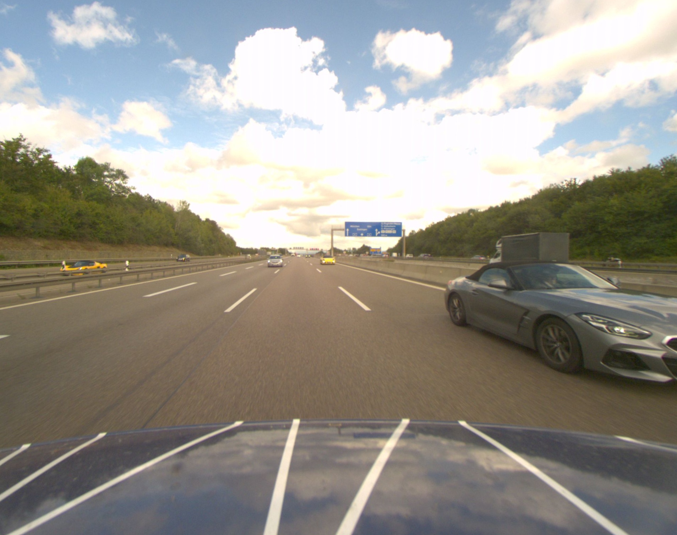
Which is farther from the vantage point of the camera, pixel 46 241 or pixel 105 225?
pixel 105 225

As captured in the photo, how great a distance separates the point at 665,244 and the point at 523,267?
36579 millimetres

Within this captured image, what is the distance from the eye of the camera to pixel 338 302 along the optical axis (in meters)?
11.2

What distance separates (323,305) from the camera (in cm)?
1055

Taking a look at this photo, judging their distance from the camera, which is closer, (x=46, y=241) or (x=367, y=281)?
(x=367, y=281)

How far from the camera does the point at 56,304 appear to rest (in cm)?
1056

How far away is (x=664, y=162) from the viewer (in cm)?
6561

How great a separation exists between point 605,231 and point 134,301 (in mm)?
70114

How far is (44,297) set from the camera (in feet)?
40.0

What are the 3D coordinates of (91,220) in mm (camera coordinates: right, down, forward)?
(-35853, -6700, 41729)

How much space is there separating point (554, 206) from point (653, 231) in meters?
27.5

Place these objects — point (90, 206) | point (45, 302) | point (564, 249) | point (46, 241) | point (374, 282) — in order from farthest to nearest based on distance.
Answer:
point (90, 206), point (46, 241), point (564, 249), point (374, 282), point (45, 302)

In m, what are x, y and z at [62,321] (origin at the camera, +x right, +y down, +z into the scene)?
(-7.30, 1.43, 7.60)

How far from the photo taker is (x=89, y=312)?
350 inches

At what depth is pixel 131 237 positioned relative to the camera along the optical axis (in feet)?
171

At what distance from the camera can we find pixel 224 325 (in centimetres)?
736

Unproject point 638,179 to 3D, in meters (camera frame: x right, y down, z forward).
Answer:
(50.59, -15.29, 63.12)

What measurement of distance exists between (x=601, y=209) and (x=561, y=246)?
4895cm

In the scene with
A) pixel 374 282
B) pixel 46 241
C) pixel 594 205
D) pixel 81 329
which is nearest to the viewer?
pixel 81 329

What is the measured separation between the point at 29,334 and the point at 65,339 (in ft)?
4.03

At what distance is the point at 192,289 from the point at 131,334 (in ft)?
29.3

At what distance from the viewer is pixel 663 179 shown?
62396 mm

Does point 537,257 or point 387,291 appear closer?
point 387,291
